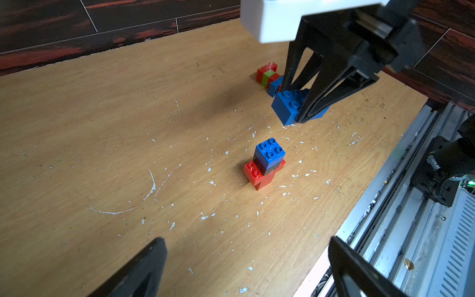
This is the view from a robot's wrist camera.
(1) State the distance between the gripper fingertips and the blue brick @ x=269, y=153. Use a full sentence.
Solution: The blue brick @ x=269, y=153 is located 151 mm from the end effector's fingertips.
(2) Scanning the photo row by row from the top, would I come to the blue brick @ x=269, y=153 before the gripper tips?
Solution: Yes.
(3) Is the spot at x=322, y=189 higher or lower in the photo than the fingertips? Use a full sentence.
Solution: In the photo, the spot at x=322, y=189 appears higher than the fingertips.
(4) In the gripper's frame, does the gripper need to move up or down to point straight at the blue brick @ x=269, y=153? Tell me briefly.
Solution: The gripper should go down.
